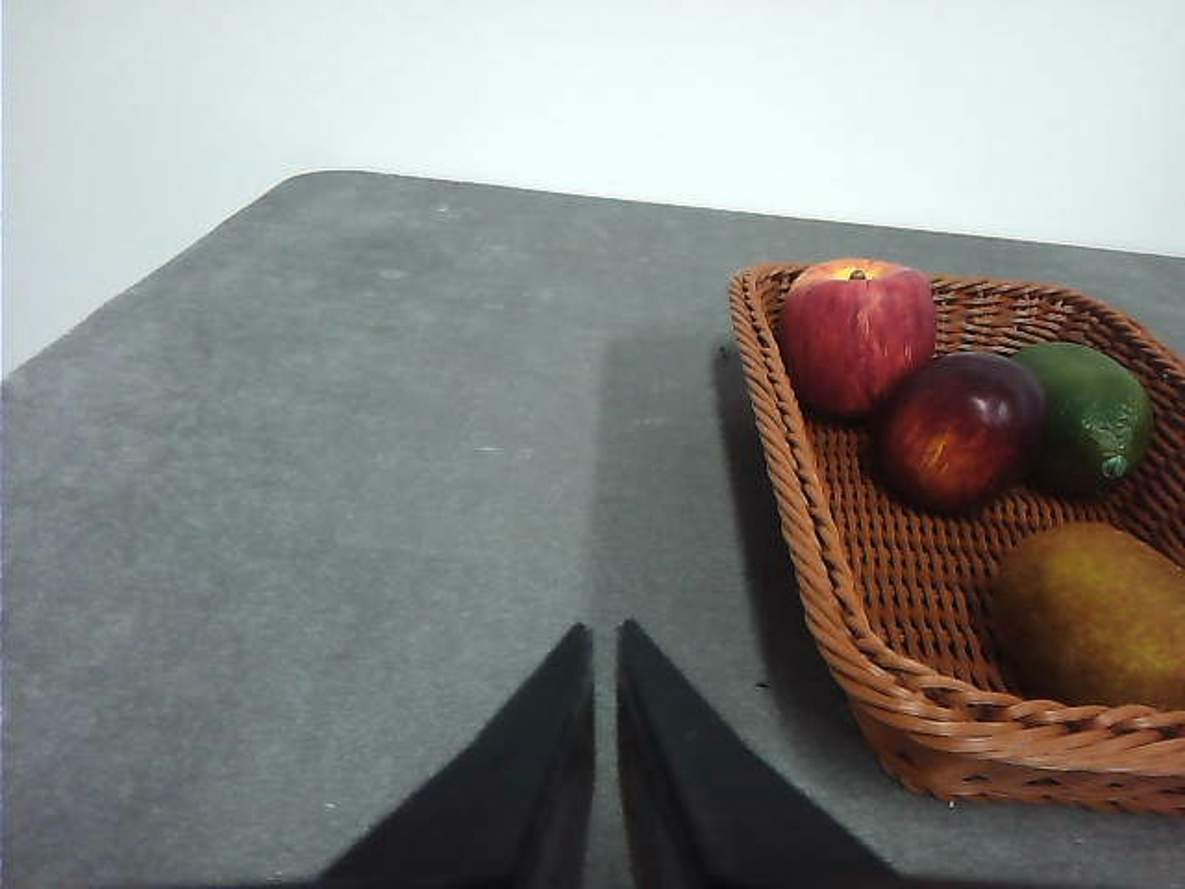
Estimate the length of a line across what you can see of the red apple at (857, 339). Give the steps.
Real span: about 7.4 cm
Edge pixels: (857, 258), (857, 415)
Span in the image = 415 - 258 = 157 px
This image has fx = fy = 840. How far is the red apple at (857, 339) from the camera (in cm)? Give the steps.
Distance from the camera = focal length * real span / span in the image = 840 * 7.4 / 157 = 39.6 cm
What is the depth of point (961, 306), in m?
0.431
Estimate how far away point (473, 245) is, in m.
0.591
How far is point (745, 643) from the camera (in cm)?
28.8
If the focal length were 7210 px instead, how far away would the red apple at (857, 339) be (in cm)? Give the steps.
Distance from the camera = focal length * real span / span in the image = 7210 * 7.4 / 157 = 339.8 cm
